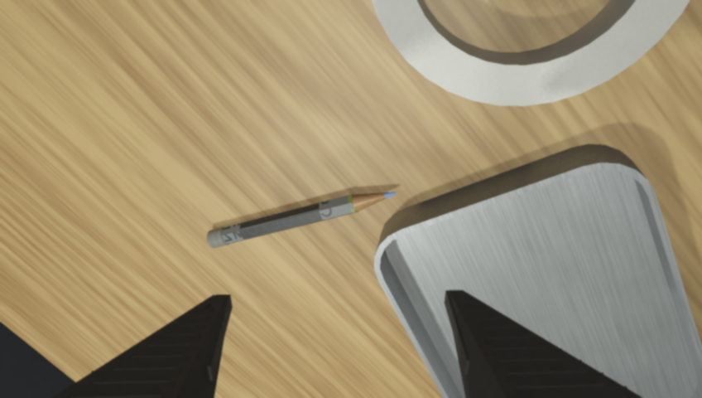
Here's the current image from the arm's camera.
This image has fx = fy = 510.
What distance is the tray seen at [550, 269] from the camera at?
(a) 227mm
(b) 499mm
(a) 227mm
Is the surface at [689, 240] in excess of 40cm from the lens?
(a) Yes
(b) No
(b) No
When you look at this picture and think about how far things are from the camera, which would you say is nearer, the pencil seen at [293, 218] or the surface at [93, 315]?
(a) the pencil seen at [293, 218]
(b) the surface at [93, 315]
(a) the pencil seen at [293, 218]
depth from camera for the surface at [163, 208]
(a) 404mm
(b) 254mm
(b) 254mm
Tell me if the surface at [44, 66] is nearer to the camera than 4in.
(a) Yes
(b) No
(b) No
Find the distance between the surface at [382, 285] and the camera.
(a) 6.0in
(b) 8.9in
(b) 8.9in
